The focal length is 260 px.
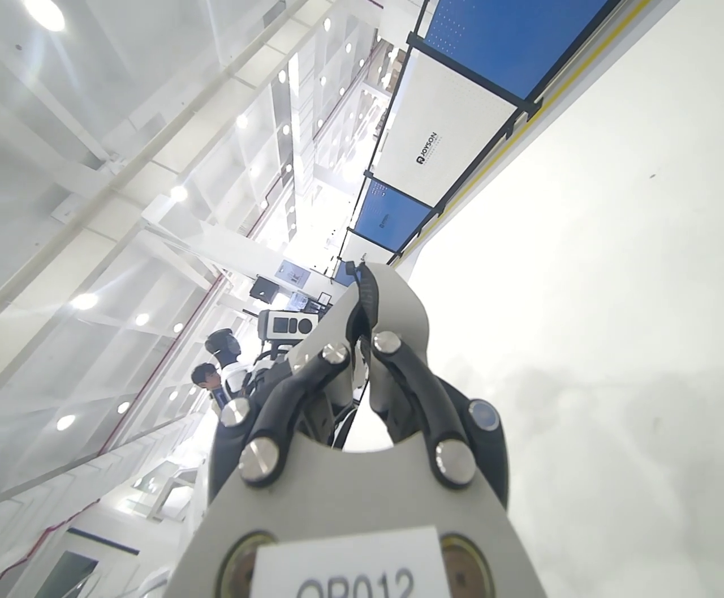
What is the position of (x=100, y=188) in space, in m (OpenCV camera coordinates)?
(-3.224, -1.055, 2.895)

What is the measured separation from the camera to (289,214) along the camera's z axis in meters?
5.738

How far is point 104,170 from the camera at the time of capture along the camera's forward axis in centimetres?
292.6

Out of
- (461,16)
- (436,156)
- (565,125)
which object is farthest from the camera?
(436,156)

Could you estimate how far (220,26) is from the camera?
3319mm

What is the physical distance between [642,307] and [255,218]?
583.3 centimetres

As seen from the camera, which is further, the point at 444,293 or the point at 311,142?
the point at 311,142

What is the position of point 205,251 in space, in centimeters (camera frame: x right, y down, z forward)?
(-272.2, -44.6, 390.2)

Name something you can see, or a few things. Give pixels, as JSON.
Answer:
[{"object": "zip tie", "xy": [354, 266]}]

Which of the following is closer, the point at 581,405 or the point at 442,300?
the point at 581,405

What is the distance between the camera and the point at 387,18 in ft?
14.750

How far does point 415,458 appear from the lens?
2.37 inches

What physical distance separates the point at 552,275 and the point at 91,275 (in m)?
4.292

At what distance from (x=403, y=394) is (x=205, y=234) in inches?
188.75

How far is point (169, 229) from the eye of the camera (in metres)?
3.335

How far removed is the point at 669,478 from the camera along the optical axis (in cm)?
11.5

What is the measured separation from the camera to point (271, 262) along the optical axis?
13.632 ft

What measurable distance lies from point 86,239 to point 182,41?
2.604 metres
